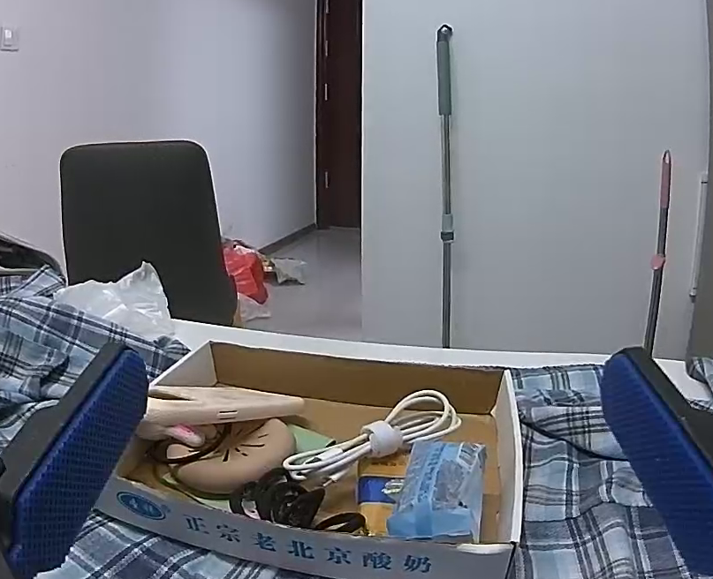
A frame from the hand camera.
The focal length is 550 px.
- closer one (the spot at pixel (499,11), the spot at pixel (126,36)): the spot at pixel (499,11)
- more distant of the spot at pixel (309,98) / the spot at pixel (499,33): the spot at pixel (309,98)
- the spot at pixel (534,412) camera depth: 1.3 ft
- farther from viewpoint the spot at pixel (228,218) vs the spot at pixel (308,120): the spot at pixel (308,120)
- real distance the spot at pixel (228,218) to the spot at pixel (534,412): 9.7 ft
